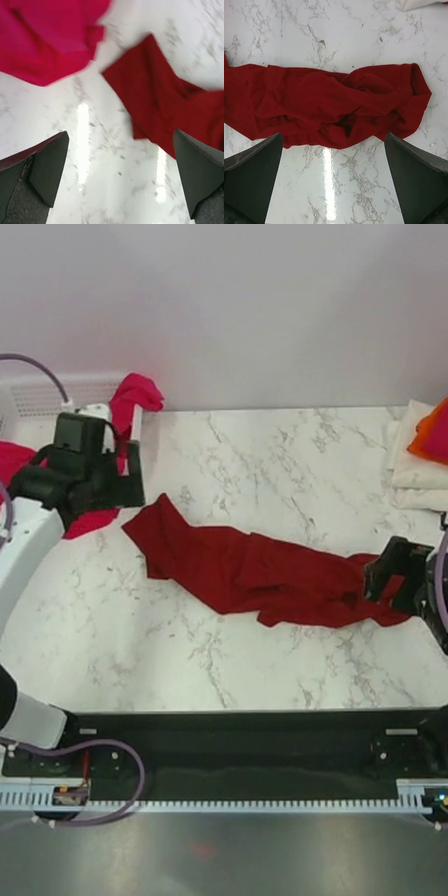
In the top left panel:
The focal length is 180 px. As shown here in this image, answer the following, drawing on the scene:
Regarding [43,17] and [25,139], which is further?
[25,139]

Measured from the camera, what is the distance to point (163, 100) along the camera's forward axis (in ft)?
1.038

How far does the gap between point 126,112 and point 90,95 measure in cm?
7.6

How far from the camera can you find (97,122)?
1.152 feet

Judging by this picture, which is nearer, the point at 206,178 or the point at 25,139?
the point at 206,178

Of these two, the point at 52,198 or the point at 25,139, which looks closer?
the point at 52,198

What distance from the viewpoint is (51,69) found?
32.8 cm

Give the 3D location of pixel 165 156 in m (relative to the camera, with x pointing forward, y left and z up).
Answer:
(0.357, -0.107, -0.089)

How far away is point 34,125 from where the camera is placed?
352 mm

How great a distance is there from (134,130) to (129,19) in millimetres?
204

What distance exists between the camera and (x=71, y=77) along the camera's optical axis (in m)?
0.343

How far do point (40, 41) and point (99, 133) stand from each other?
0.188 metres

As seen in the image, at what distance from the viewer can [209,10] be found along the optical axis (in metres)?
0.331

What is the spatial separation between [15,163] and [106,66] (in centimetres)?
28.0

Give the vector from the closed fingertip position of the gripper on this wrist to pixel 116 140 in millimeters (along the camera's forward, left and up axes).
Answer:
(205, -3, -37)

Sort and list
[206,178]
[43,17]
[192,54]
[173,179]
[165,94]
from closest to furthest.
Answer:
[206,178], [43,17], [165,94], [192,54], [173,179]

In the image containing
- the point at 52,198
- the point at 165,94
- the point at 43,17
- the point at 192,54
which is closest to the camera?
the point at 52,198

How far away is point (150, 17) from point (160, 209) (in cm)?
37.8

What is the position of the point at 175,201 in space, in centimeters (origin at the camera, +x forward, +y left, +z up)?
(36.6, -13.1, -18.4)

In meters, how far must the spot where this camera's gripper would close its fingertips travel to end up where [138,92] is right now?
0.193

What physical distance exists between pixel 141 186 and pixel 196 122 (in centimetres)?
16.6

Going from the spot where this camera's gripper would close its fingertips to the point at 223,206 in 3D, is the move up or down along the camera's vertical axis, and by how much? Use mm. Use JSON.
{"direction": "down", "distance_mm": 21}

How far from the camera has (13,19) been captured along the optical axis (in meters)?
0.243

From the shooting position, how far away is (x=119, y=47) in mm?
338

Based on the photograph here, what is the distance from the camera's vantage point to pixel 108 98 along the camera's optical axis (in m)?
0.347

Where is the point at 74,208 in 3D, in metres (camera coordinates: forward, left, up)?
(0.368, 0.075, -0.194)

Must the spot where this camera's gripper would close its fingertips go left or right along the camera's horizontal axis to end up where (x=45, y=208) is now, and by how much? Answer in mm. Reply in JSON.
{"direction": "left", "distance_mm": 45}
